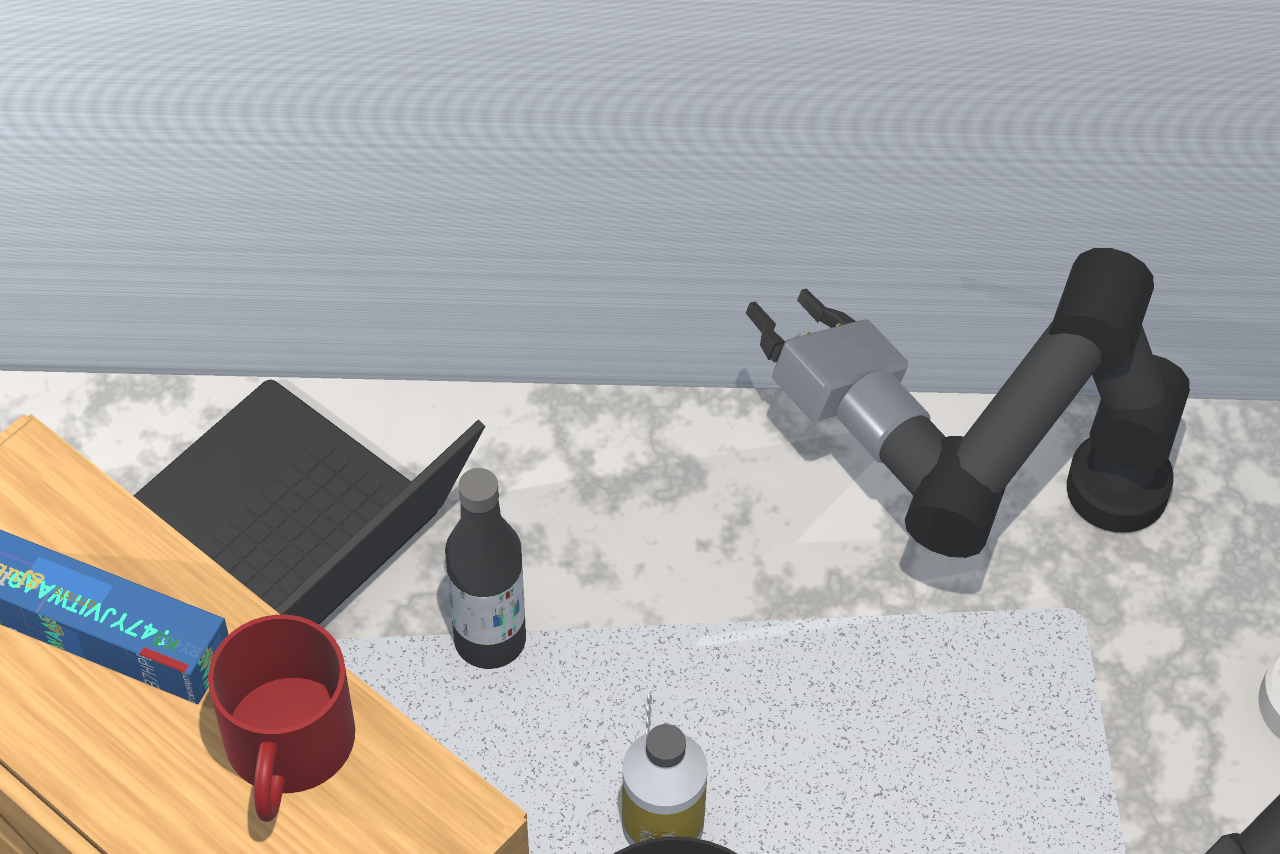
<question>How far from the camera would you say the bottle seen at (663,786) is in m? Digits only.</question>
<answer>1.97</answer>
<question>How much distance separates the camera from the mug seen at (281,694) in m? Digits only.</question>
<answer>1.63</answer>
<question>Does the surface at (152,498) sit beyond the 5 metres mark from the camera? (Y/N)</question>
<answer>N</answer>
